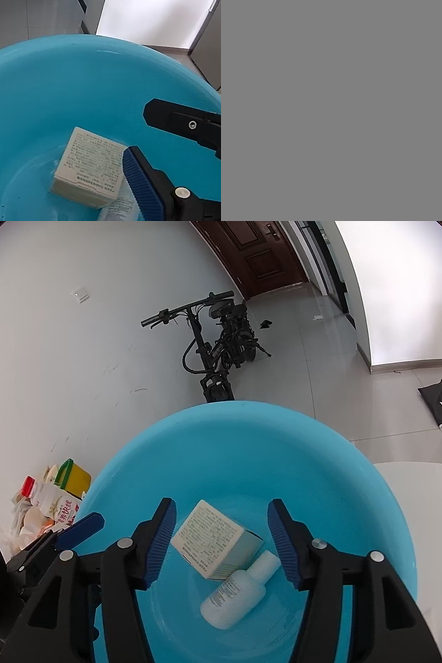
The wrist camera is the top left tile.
Q: Of the surface at (38, 166) and the surface at (173, 41), which has the smaller depth?
A: The surface at (38, 166), I think.
Q: What's the camera depth reading for the surface at (190, 91) in centimeters? Roughly is fine.
A: Looks like 22 centimetres.
Q: Is the surface at (146, 147) less than 44 centimetres out from the lens? True or false?
A: True
Q: Depth of the surface at (78, 143) from the viewer in centimeters? Roughly is fine.
A: Around 20 centimetres.
Q: please estimate depth for the surface at (176, 216)
Report lengths in centimeters. Roughly is fine.
A: Close to 7 centimetres.
